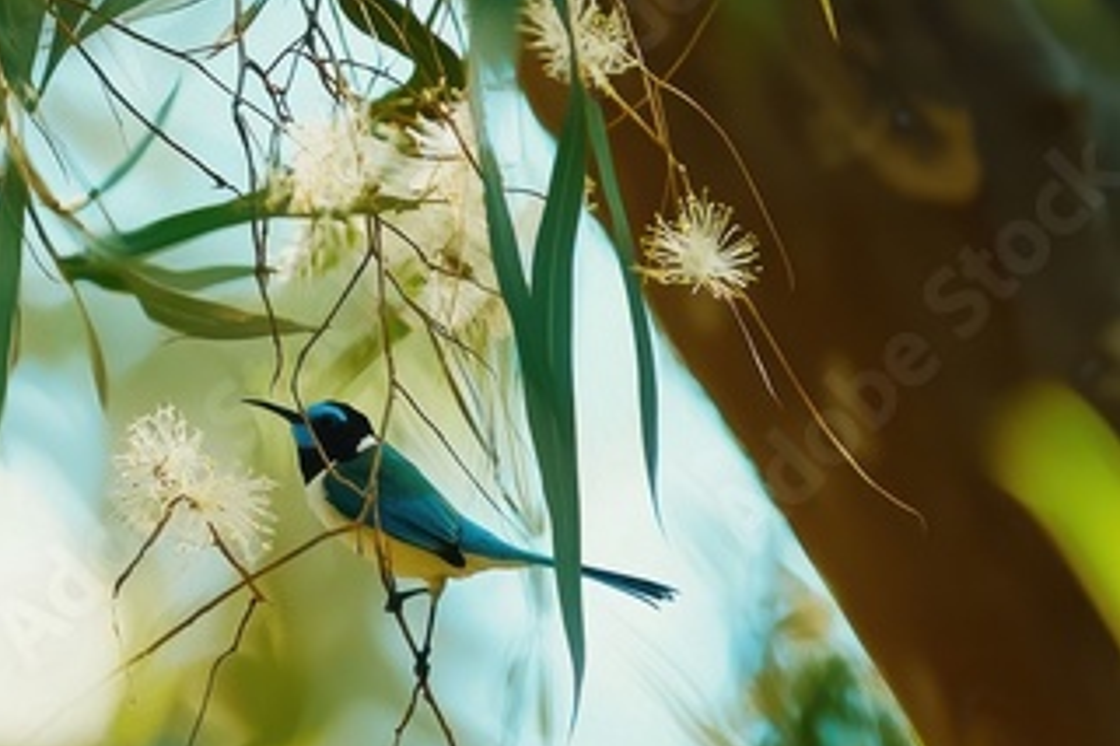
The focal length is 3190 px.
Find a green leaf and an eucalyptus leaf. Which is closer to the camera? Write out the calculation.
Green leaf: pixel (561, 373), depth ~ 71.1 cm
Eucalyptus leaf: pixel (176, 299), depth ~ 86.6 cm
Comparison: 71.1 < 86.6
Closer: green leaf
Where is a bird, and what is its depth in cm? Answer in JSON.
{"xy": [407, 513], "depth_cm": 85.8}
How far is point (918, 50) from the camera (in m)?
0.716
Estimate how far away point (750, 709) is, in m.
0.878
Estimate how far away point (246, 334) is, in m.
0.868
